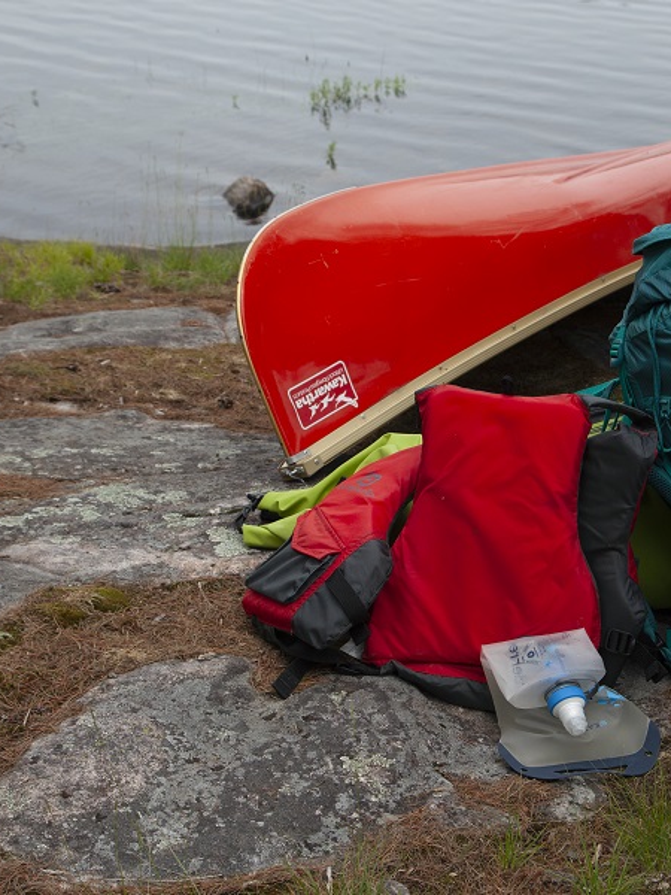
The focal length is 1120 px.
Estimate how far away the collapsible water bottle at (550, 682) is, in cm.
267.4
